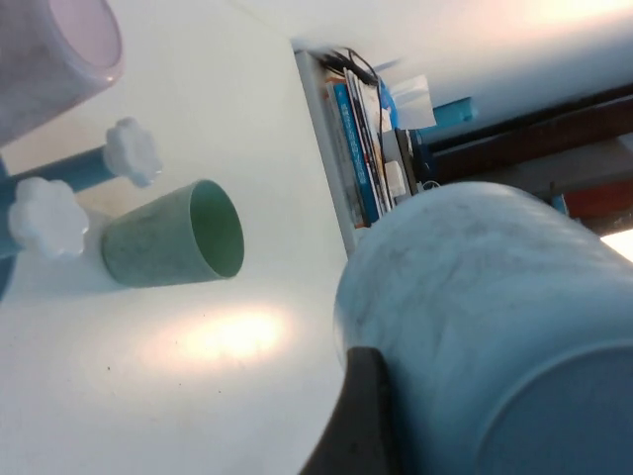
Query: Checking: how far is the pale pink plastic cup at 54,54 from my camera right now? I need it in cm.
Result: Its depth is about 25.6 centimeters.
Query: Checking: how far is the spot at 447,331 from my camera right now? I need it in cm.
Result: Its depth is about 10.0 centimeters.
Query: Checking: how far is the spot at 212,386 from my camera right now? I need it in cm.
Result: Its depth is about 54.5 centimeters.
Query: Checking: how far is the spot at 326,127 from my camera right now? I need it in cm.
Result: Its depth is about 103.4 centimeters.
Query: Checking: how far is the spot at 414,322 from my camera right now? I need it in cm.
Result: Its depth is about 10.9 centimeters.
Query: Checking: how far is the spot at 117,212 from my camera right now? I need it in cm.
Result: Its depth is about 48.7 centimeters.
